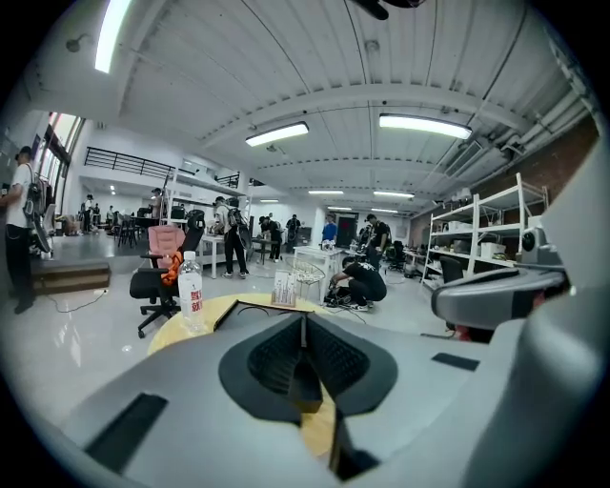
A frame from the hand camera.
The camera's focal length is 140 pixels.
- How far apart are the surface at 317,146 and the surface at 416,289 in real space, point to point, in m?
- 4.20 m.
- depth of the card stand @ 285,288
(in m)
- 0.59 m.
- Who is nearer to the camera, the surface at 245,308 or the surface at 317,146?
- The surface at 245,308.
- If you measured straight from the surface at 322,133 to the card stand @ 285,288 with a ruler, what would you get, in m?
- 2.91 m.
